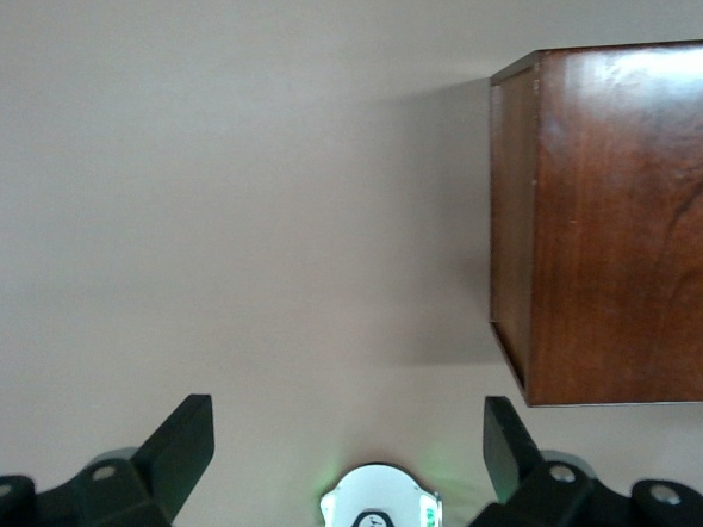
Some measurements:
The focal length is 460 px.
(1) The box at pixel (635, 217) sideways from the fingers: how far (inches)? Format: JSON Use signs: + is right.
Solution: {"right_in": 9.7}
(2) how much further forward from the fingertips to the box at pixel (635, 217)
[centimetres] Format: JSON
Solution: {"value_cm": 26.4}
